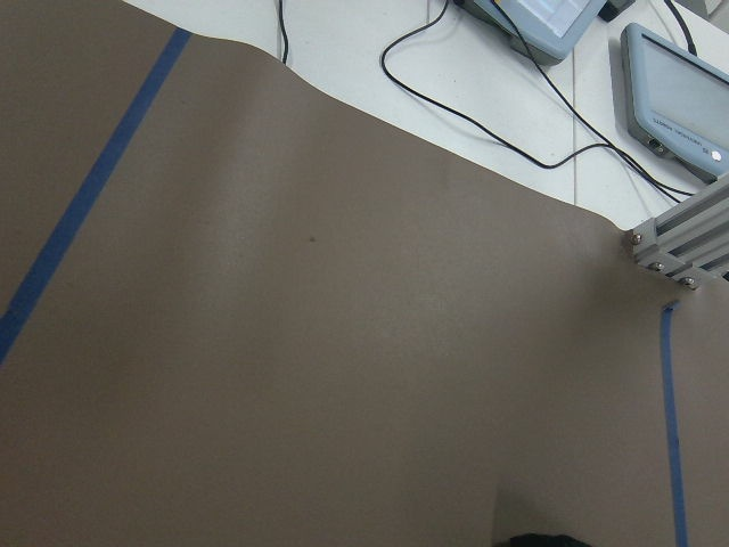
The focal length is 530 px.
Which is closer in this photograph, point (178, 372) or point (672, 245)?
point (178, 372)

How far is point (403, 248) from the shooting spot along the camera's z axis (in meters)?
0.34

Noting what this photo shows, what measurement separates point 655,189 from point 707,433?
382 mm

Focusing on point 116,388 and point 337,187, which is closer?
point 116,388

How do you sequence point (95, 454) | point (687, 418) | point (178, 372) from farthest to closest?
point (687, 418) → point (178, 372) → point (95, 454)

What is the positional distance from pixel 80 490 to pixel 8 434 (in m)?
0.04

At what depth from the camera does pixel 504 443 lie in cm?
31.0

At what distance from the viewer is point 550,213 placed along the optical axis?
1.344ft

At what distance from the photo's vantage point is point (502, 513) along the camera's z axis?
0.29m

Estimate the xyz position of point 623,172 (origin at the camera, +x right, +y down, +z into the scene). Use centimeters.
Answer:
(31.9, -12.8, 65.3)

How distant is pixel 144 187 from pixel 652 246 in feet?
1.18

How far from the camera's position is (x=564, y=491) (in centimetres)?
31.1

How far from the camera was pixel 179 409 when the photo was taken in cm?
25.2

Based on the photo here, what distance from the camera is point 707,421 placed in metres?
0.38

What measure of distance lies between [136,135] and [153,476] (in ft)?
0.61

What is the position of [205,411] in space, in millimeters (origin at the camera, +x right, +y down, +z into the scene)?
(-77, 65, 256)

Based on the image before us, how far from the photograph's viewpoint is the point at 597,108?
2.261 ft

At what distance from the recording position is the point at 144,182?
29.3 cm

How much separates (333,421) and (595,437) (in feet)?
0.57

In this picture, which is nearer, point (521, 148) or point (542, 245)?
point (542, 245)

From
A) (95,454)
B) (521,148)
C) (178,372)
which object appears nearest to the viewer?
(95,454)

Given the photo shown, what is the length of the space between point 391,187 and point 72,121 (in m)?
0.19

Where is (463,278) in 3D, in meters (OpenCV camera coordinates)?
(0.065, 0.001, 0.351)
